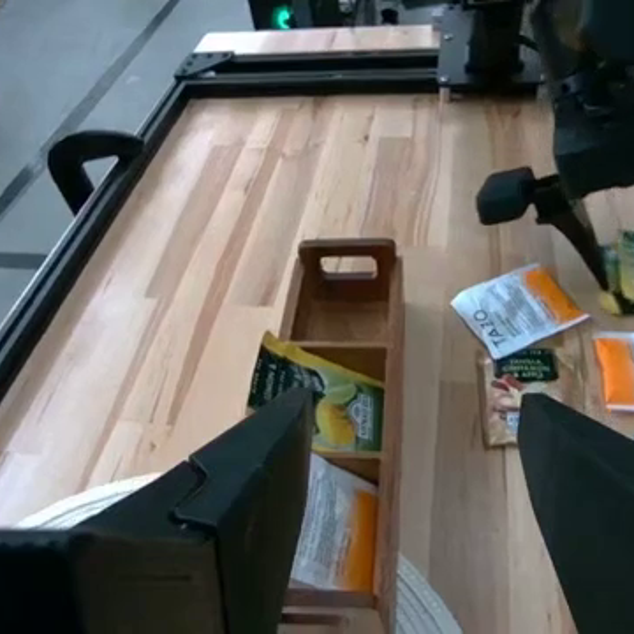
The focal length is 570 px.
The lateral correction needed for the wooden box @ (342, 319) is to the left.
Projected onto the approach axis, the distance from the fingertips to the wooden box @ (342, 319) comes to 0.310 metres.
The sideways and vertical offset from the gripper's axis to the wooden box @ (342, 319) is 0.036 metres to the left and 0.091 metres down.
